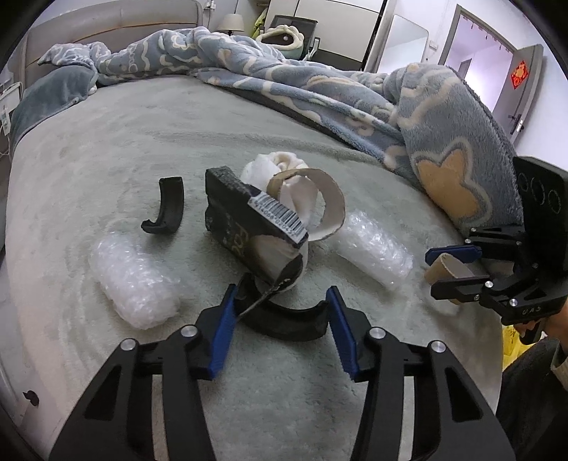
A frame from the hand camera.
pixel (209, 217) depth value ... 13.2 centimetres
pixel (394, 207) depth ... 22.4 centimetres
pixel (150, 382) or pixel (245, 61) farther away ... Pixel (245, 61)
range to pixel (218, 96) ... 39.1 centimetres
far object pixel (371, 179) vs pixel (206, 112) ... Pixel (206, 112)
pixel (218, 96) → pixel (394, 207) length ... 41.4 centimetres
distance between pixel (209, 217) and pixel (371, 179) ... 20.8 centimetres
